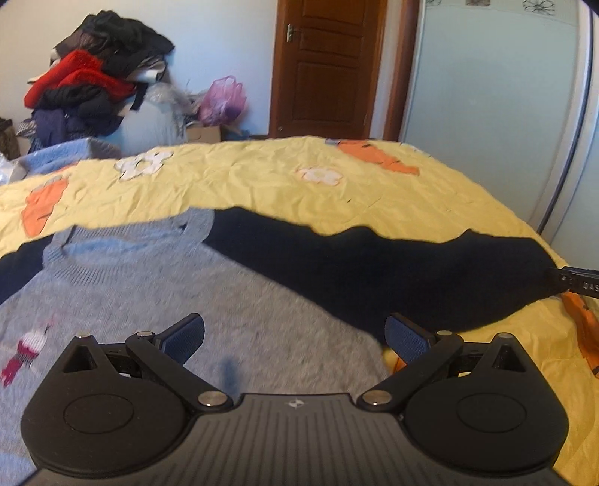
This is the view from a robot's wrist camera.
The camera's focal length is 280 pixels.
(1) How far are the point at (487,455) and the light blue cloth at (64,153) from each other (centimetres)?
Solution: 83.0 cm
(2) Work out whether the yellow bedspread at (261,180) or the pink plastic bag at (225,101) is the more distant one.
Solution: the pink plastic bag
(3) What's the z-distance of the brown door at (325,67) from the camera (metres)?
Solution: 1.788 m
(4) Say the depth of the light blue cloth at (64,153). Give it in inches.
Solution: 20.0 in
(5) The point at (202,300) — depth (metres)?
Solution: 0.211 m
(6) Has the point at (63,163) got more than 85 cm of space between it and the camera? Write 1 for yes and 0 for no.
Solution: 0
